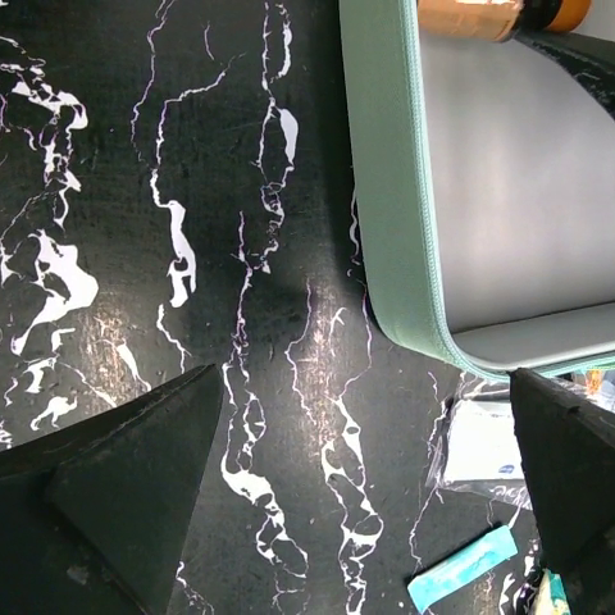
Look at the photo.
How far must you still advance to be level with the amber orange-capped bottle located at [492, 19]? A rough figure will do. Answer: About 17 centimetres, forward only.
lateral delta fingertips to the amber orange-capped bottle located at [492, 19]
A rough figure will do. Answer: It comes to 6 centimetres right.
